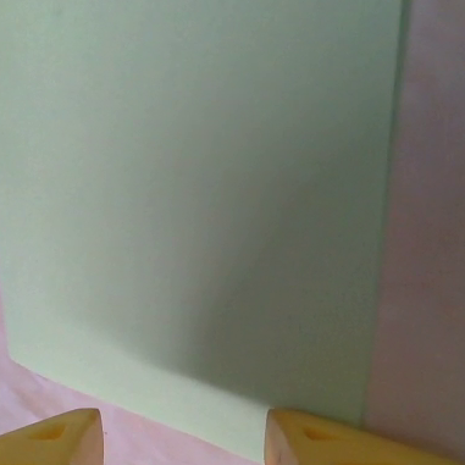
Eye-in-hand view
Only counting the approach direction, the green paper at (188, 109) is forward of the fingertip plane by 0.018 m.
In the plane at right angles to the fingers, the tool must move to align with the green paper by 0.001 m to the right and 0.058 m up.
